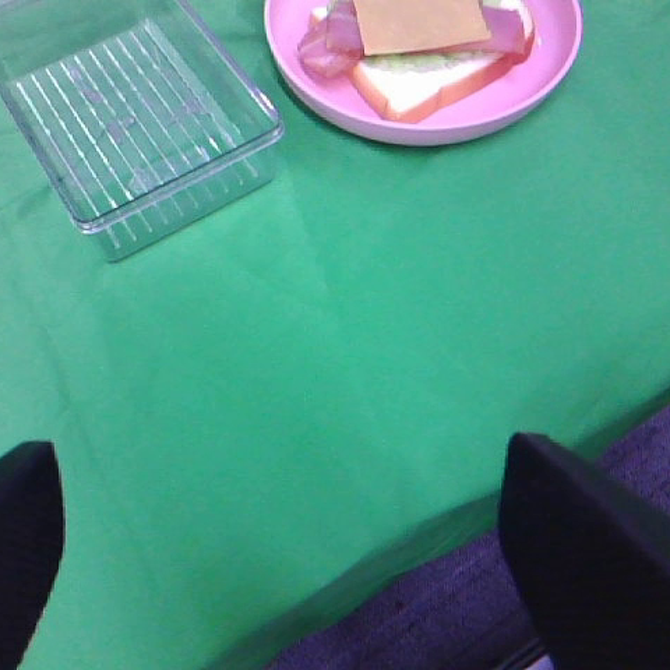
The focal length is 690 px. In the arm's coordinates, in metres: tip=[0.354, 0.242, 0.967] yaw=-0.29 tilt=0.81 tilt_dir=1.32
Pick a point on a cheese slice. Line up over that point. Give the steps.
Cheese slice: at (395, 27)
Spot straight below the gripper: (285, 581)
Offset right in the image ≈ 0.071 m
Offset up in the image ≈ 0.337 m
Image right, in the arm's axes = (cos(yaw), sin(yaw)) = (cos(-0.29), sin(-0.29)) = (0.958, -0.286)
Image up, in the arm's axes = (-sin(yaw), cos(yaw)) = (0.286, 0.958)
Move = offset right · image right + offset up · image up = 0.071 · (0.958, -0.286) + 0.337 · (0.286, 0.958) = (0.164, 0.303) m
New position = tip + move = (0.354, 0.242) + (0.164, 0.303) = (0.518, 0.545) m
Distance to move = √(0.164² + 0.303²) = 0.345 m
Lined up before moving (within 0.02 m)? 0.345 ≥ 0.02, so no
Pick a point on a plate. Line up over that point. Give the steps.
Plate: at (503, 101)
Spot straight below the gripper: (285, 581)
Offset right in the image ≈ 0.143 m
Offset up in the image ≈ 0.298 m
Image right, in the arm's axes = (cos(yaw), sin(yaw)) = (cos(-0.29), sin(-0.29)) = (0.958, -0.286)
Image up, in the arm's axes = (-sin(yaw), cos(yaw)) = (0.286, 0.958)
Move = offset right · image right + offset up · image up = 0.143 · (0.958, -0.286) + 0.298 · (0.286, 0.958) = (0.222, 0.245) m
New position = tip + move = (0.354, 0.242) + (0.222, 0.245) = (0.576, 0.487) m
Distance to move = √(0.222² + 0.245²) = 0.331 m
Lined up before moving (within 0.02 m)? 0.331 ≥ 0.02, so no
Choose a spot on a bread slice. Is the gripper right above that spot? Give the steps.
Bread slice: at (404, 87)
Spot straight below the gripper: (285, 581)
Offset right in the image ≈ 0.075 m
Offset up in the image ≈ 0.295 m
Image right, in the arm's axes = (cos(yaw), sin(yaw)) = (cos(-0.29), sin(-0.29)) = (0.958, -0.286)
Image up, in the arm's axes = (-sin(yaw), cos(yaw)) = (0.286, 0.958)
Move = offset right · image right + offset up · image up = 0.075 · (0.958, -0.286) + 0.295 · (0.286, 0.958) = (0.156, 0.261) m
New position = tip + move = (0.354, 0.242) + (0.156, 0.261) = (0.510, 0.503) m
Distance to move = √(0.156² + 0.261²) = 0.304 m
Lined up (within 0.02 m)? 0.304 ≥ 0.02, so no
